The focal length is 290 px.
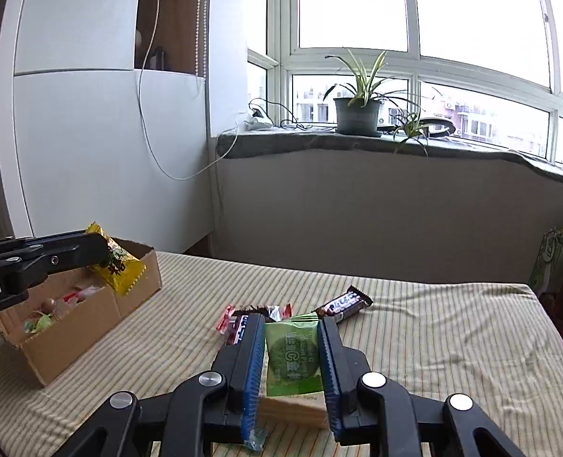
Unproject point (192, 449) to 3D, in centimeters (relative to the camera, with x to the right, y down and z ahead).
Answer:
(-1.9, 4.5, 4.6)

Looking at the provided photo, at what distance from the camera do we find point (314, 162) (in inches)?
31.69

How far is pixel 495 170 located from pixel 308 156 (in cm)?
54.3

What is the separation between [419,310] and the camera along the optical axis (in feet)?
1.150

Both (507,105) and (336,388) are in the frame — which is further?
(507,105)

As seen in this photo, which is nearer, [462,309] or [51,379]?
[51,379]

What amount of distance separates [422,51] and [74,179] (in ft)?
5.222

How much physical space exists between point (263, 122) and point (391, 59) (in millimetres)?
788

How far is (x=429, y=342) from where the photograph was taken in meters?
0.294

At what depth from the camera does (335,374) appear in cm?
7.6

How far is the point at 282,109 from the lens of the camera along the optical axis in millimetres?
1363

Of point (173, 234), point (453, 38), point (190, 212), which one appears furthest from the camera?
point (453, 38)

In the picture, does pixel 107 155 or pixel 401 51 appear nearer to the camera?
pixel 107 155

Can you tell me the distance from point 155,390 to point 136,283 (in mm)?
168

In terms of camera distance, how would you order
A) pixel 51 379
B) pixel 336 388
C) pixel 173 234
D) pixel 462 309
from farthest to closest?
pixel 173 234 > pixel 462 309 > pixel 51 379 > pixel 336 388

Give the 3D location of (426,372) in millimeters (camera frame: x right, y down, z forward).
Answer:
(152, 148, 252)

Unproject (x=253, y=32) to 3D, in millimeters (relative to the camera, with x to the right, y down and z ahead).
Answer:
(-145, -979, 1218)

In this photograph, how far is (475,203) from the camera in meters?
0.694

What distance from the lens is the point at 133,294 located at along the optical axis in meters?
0.357

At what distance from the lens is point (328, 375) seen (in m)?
0.079

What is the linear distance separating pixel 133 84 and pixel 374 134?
0.671m

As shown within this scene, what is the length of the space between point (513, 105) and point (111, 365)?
1886 millimetres

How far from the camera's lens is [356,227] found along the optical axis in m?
0.822
